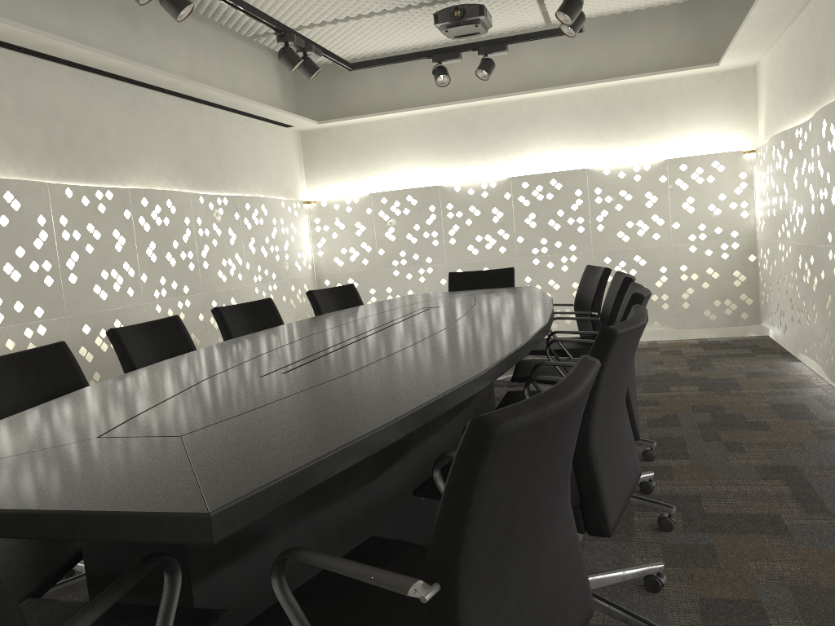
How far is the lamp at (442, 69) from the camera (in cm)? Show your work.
Opposite edges: (445, 52), (445, 86)
Real size ≈ 20.5 cm
Size in pixels = 86 - 52 = 34 px
Focal length ≈ 720 px
Depth = focal length × real size / size in pixels = 720 × 20.5 / 34 = 434.1 cm
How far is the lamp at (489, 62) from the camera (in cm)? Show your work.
Opposite edges: (506, 43), (480, 79)
Real size ≈ 26.1 cm
Size in pixels = √((506 - 480)² + (79 - 43)²) = 44 px
Depth = focal length × real size / size in pixels = 720 × 26.1 / 44 = 427.1 cm
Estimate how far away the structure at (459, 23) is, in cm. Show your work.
Opposite edges: (434, 24), (491, 17)
Real size ≈ 37.0 cm
Size in pixels = √((491 - 434)² + (24 - 17)²) = 57 px
Depth = focal length × real size / size in pixels = 720 × 37.0 / 57 = 467.4 cm
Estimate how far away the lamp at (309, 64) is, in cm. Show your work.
Opposite edges: (315, 47), (307, 79)
Real size ≈ 18.2 cm
Size in pixels = √((315 - 307)² + (79 - 47)²) = 33 px
Depth = focal length × real size / size in pixels = 720 × 18.2 / 33 = 397.1 cm
